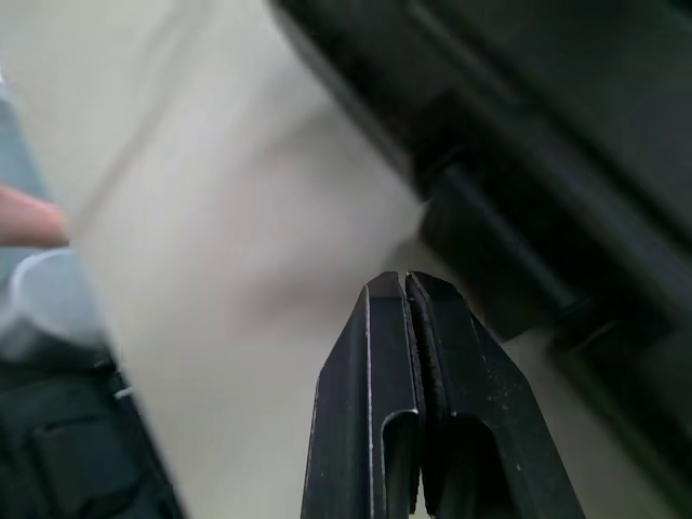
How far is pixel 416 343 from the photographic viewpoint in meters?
0.072

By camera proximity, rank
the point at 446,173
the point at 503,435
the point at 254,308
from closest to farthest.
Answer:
1. the point at 503,435
2. the point at 446,173
3. the point at 254,308

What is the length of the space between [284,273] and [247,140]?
0.050 meters

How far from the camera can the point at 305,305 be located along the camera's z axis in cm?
12.2

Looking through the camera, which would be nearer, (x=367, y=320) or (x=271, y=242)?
(x=367, y=320)

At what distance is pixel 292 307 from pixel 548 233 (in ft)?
0.243

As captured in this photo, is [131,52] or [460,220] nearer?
[460,220]

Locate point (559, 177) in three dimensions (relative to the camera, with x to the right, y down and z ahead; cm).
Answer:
(3.5, -1.3, 6.7)

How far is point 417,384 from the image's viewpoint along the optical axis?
0.062 metres

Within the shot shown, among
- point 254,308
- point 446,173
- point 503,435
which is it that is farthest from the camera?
point 254,308

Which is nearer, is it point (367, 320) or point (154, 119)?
point (367, 320)

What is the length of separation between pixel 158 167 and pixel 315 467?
0.424ft

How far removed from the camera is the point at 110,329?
0.460 feet

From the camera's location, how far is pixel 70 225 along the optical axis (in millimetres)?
156

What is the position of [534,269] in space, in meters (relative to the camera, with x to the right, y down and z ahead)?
(0.032, 0.002, 0.070)

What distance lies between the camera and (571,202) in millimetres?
67

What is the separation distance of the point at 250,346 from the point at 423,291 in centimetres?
6.3

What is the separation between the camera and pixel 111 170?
0.157m

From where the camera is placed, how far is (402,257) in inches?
4.59

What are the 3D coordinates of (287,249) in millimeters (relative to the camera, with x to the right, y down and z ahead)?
(-16, -3, 128)

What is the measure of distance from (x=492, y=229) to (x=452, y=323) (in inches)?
0.70

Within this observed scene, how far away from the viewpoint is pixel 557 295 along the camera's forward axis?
68mm

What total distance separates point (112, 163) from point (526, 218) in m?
0.148
